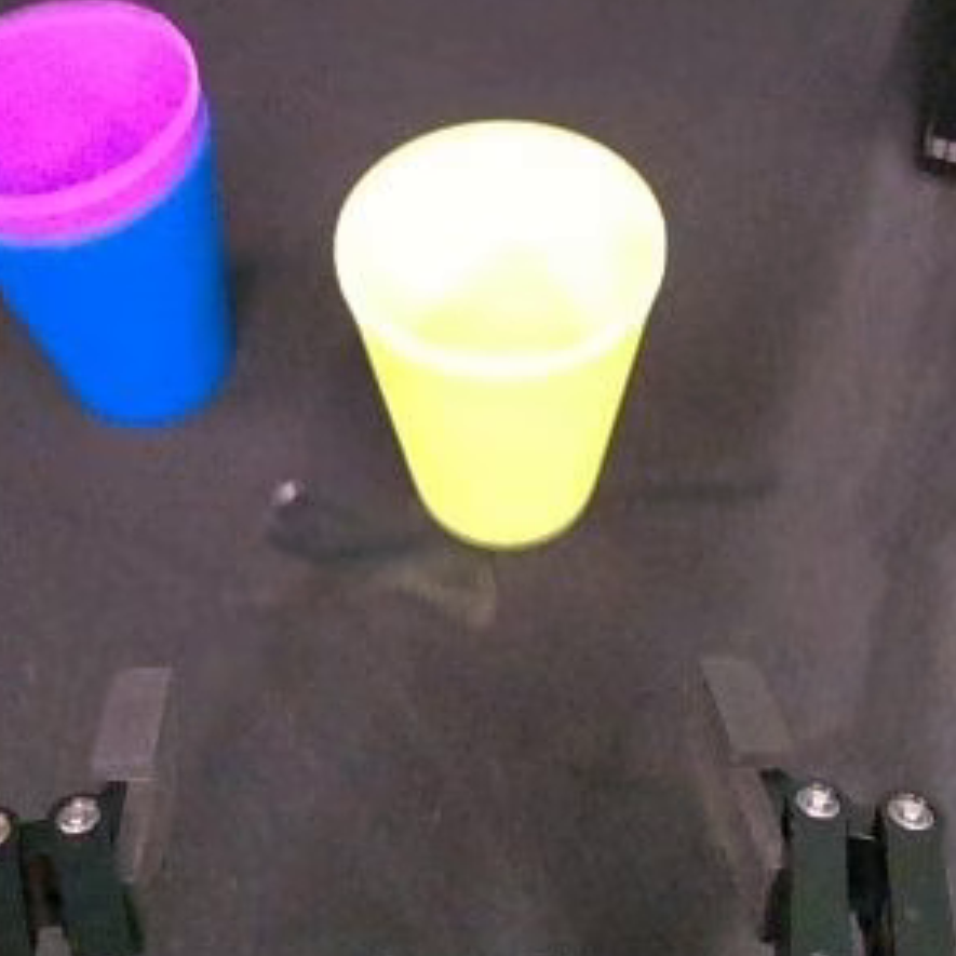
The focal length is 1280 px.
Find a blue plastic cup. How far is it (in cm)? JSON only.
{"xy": [56, 124], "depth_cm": 31.1}
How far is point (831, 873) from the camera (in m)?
0.143
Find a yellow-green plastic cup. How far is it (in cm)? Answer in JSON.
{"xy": [503, 241], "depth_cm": 28.3}
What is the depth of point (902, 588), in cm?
28.2
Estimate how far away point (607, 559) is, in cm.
29.4
